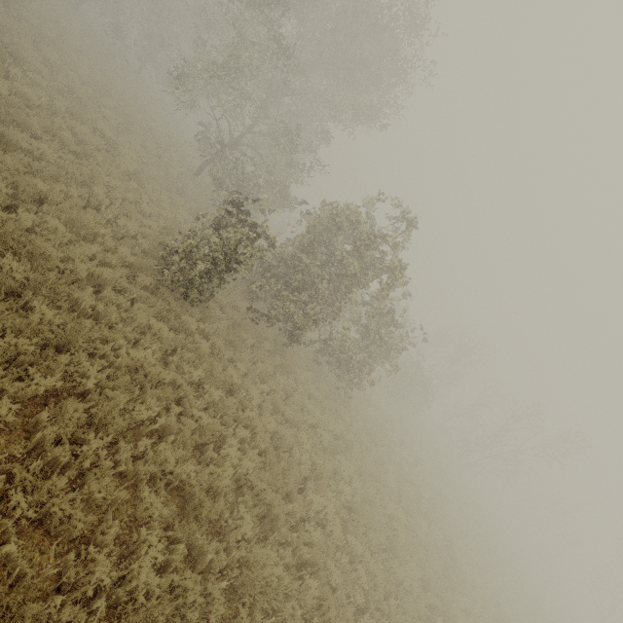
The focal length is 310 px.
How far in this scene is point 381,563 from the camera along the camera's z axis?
32.1 ft

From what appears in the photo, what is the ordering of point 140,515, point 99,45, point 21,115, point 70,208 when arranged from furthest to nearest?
point 99,45 → point 21,115 → point 70,208 → point 140,515

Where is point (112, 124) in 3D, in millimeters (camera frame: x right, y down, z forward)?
(-9861, -9282, 15430)

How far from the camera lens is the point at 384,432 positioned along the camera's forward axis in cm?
1923

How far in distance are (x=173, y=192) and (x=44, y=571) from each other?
1588 centimetres

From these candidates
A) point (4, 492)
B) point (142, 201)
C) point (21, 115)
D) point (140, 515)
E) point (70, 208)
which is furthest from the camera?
point (142, 201)

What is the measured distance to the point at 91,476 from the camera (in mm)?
4492

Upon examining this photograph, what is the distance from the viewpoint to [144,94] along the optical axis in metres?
27.9

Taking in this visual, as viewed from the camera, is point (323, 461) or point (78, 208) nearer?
point (78, 208)

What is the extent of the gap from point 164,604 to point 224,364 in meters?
6.13

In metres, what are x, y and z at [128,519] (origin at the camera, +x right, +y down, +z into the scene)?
(-2.83, 3.22, 4.83)

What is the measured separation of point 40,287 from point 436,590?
14542 millimetres

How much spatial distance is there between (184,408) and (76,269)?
152 inches

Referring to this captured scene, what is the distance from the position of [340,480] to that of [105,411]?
28.2ft

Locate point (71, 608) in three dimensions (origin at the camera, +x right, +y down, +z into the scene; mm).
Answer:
(-2851, 3533, 3701)

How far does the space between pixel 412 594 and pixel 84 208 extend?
14.9 m

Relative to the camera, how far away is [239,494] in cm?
687

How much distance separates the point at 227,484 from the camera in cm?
620

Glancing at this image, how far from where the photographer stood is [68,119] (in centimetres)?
1107

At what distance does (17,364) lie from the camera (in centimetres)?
490

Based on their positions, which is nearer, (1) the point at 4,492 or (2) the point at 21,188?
(1) the point at 4,492

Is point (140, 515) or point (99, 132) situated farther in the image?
point (99, 132)
